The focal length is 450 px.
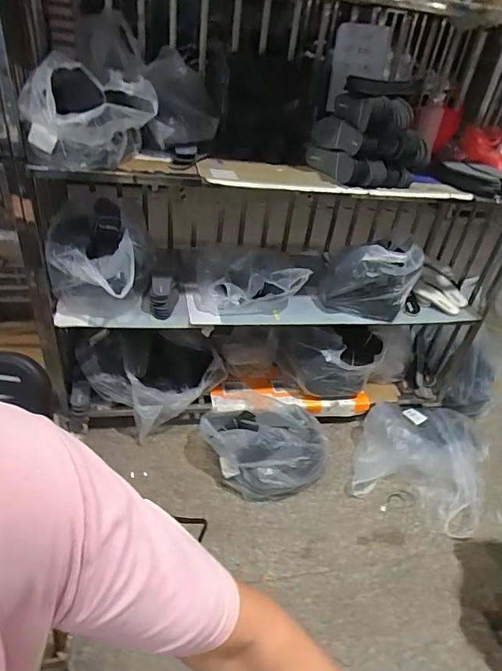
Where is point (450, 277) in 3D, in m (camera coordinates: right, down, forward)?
(0.780, -0.224, 1.767)

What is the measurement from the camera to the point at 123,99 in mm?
1046

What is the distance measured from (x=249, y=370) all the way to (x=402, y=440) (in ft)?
2.099

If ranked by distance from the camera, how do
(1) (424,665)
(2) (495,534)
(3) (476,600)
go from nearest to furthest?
1. (1) (424,665)
2. (3) (476,600)
3. (2) (495,534)

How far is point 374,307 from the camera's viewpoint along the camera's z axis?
1532mm

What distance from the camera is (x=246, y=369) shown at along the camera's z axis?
1827 millimetres

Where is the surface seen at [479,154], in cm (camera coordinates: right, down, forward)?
(78.2, -61.8, 155.1)

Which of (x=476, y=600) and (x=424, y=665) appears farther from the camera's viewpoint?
(x=476, y=600)

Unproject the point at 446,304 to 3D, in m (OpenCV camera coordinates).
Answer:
(0.723, -0.112, 1.676)

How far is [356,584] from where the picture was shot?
136.7 centimetres

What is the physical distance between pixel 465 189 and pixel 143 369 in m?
1.214

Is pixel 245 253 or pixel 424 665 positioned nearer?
pixel 424 665

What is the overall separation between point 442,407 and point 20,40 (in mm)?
1880

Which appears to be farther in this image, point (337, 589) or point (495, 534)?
point (495, 534)

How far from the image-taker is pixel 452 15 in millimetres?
1139

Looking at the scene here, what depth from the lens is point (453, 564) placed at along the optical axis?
4.760ft

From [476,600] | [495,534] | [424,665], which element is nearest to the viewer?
[424,665]

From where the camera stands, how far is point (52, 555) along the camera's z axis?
21.6 cm

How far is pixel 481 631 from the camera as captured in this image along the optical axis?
1.294 m

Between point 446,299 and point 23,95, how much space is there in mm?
1453

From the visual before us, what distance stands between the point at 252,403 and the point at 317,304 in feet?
1.491

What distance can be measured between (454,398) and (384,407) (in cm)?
39.2

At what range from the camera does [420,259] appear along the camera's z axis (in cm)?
149.8
